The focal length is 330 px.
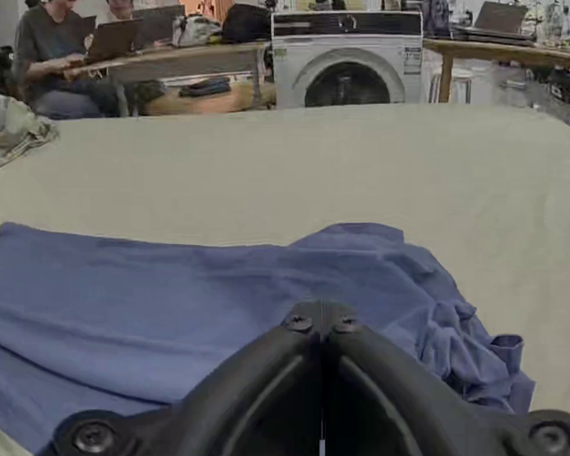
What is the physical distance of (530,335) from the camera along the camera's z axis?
0.237 m

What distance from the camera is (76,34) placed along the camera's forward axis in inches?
56.41

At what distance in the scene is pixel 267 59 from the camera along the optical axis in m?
1.183

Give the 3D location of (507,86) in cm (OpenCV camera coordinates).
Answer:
(277.8, -165.6, 319.9)

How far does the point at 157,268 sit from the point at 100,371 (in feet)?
0.440

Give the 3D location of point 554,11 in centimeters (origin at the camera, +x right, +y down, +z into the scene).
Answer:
(378.4, -285.7, 283.1)

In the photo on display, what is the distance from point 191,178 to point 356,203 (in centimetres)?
28.2

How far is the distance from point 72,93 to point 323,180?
149.0 centimetres

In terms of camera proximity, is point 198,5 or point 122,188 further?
point 198,5

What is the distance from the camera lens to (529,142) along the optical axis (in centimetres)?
57.6

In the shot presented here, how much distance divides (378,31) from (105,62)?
1.171 m

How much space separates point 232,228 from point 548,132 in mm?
779

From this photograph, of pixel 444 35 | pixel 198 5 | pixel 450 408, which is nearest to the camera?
pixel 450 408

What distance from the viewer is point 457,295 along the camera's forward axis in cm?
27.9

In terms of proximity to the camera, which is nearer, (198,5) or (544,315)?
(544,315)

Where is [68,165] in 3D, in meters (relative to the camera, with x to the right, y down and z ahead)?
(-0.498, -0.117, 0.649)

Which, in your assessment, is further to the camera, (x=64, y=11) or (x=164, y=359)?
(x=64, y=11)

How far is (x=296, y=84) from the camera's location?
1.197m

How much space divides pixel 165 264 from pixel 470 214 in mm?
385

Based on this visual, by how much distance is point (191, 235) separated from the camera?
1.367 feet

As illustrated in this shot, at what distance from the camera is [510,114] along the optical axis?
74.7cm

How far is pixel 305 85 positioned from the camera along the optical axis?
1198mm

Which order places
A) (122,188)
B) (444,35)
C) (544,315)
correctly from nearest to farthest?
(544,315)
(122,188)
(444,35)
